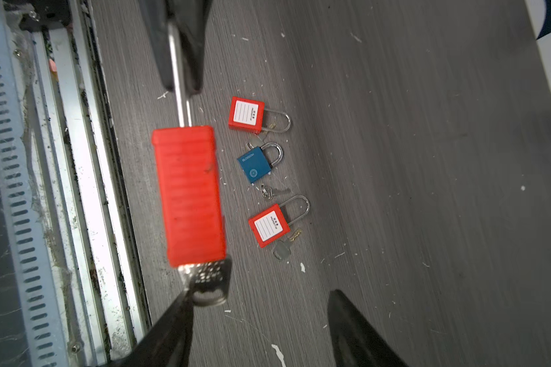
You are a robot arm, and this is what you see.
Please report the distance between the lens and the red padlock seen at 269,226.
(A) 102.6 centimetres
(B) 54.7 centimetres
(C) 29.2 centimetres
(C) 29.2 centimetres
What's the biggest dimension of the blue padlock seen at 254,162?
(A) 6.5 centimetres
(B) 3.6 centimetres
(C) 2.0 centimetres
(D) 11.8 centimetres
(A) 6.5 centimetres
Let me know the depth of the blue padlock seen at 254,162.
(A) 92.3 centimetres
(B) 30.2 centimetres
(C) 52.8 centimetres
(B) 30.2 centimetres
